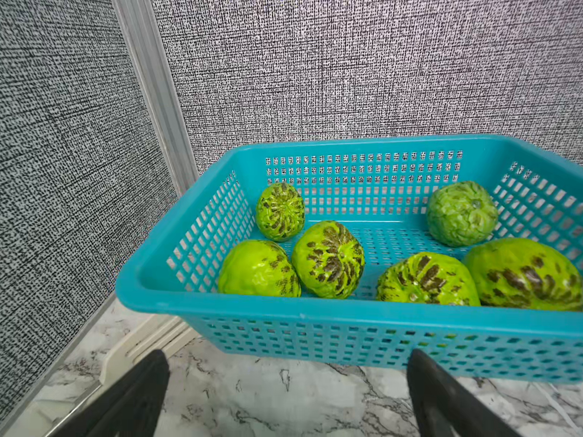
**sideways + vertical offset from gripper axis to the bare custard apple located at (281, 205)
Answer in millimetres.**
right by 1 mm; down by 27 mm

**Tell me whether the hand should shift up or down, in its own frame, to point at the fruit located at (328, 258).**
down

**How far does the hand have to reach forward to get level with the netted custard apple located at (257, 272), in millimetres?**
95 mm

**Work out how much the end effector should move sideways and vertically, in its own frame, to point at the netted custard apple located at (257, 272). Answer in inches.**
left by 0.7 in; down by 1.3 in

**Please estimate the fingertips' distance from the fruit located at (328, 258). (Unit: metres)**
0.125 m

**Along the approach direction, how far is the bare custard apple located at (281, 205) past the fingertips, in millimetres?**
207 mm

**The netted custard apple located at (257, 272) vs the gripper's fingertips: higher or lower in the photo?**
higher

